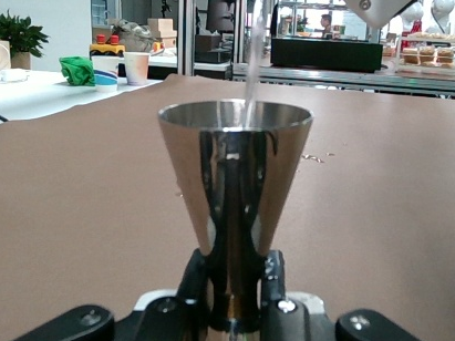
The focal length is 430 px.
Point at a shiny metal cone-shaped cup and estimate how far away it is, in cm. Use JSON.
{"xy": [234, 167], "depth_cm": 11.3}
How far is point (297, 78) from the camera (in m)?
1.806
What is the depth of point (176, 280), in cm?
28.5
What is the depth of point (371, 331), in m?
0.106
